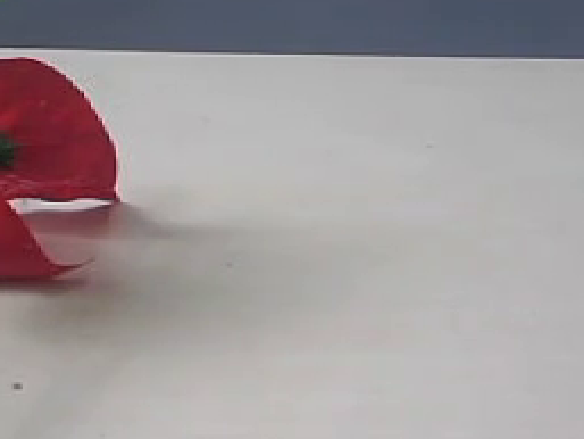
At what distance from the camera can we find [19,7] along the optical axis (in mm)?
974

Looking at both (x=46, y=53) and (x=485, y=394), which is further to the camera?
(x=46, y=53)

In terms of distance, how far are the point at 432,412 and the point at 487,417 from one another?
0.02m

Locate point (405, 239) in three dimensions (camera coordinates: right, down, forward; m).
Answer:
(0.052, 0.009, 0.511)

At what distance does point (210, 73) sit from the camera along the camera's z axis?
662 mm

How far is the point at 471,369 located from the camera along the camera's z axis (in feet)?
1.41

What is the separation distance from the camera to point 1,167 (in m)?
0.47

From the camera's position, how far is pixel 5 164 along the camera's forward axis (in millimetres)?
473

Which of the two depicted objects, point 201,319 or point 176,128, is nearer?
point 201,319

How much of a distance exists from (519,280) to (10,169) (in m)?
0.22

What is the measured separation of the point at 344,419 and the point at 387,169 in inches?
7.71

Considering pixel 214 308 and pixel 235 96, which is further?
pixel 235 96

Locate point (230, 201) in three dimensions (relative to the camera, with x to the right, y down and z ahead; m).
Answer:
(-0.029, -0.008, 0.535)

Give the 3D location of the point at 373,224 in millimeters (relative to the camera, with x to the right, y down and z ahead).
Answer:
(38, 2, 523)

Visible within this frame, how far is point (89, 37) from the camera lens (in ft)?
3.25

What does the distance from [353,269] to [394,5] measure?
1.796ft

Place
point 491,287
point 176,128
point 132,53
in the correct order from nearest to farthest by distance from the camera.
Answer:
point 491,287, point 176,128, point 132,53

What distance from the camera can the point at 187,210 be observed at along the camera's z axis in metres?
0.53

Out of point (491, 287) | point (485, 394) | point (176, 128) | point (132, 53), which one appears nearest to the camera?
point (485, 394)

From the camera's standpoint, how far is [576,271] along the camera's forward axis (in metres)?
0.49

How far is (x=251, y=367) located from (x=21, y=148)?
13.8 cm

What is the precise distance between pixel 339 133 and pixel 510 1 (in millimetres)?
450

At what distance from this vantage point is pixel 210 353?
43.3 centimetres
